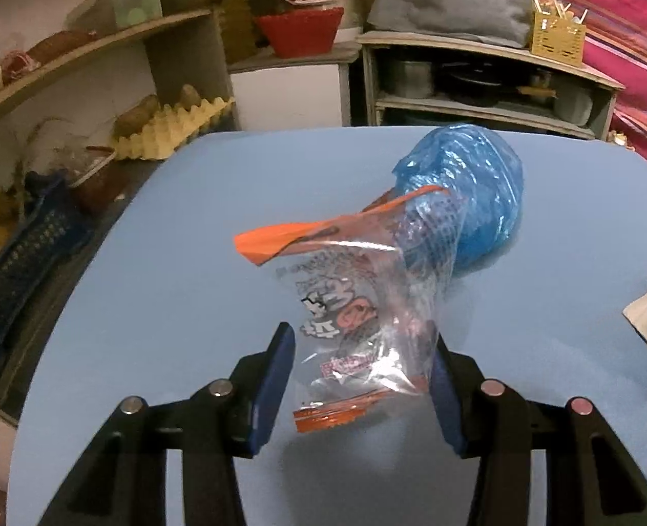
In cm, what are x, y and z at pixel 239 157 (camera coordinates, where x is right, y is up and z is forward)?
(-10.2, 12.3, 35.1)

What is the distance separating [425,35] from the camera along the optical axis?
0.692 m

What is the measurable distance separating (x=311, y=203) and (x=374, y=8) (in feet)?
2.943

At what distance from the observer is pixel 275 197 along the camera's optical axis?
285 mm

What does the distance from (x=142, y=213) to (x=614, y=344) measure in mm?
441

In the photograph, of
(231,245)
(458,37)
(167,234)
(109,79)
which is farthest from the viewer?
(458,37)

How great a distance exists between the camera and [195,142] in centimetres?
40.7

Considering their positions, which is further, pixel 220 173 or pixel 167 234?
pixel 220 173

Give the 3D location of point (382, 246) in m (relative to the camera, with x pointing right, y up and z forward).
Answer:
(0.021, 0.006, 0.113)

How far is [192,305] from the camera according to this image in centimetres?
21.2

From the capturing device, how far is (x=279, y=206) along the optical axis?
0.275 meters

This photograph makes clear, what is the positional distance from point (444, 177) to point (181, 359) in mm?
203

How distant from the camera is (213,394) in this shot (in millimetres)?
75

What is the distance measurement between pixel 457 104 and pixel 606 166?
24.12 inches

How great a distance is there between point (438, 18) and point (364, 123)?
40.3 cm

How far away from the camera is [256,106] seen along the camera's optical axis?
30.34 inches

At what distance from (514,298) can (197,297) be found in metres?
0.219

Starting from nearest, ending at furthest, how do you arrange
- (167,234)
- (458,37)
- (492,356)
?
(492,356) → (167,234) → (458,37)

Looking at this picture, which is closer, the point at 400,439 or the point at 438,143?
the point at 400,439

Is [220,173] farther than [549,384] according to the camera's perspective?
Yes

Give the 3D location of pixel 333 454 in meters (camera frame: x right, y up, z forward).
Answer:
(0.003, -0.095, 0.137)

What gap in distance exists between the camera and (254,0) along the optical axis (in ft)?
2.516

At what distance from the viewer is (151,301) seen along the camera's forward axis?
219mm
